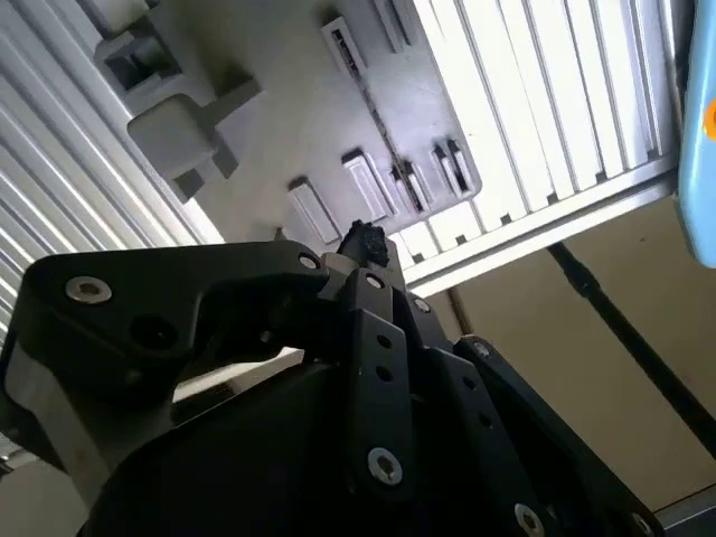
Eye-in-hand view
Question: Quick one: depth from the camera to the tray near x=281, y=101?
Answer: About 0.312 m.

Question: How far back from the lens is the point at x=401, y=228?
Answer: About 0.363 m.

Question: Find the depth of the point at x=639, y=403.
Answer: About 1.585 m.

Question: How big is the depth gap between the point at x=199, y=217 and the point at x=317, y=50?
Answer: About 0.068 m.

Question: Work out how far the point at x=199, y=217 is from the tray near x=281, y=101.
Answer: About 0.120 m.

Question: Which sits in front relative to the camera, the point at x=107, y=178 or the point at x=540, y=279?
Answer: The point at x=107, y=178.

